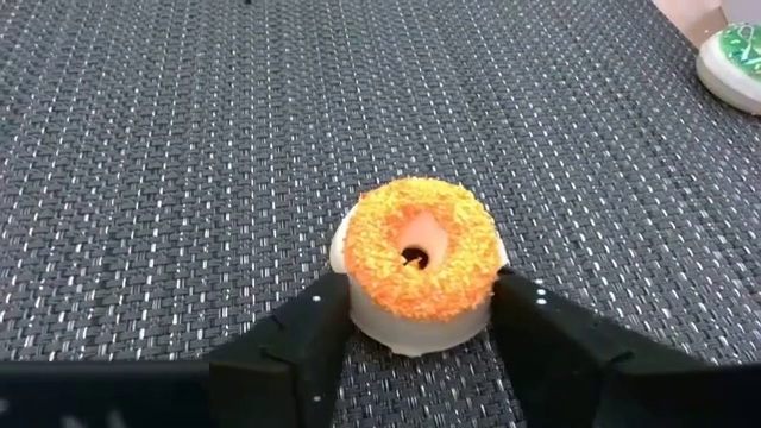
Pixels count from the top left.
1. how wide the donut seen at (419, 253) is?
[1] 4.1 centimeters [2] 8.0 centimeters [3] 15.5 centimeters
1
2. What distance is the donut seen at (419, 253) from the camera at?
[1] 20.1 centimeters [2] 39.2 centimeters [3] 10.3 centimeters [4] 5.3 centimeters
3
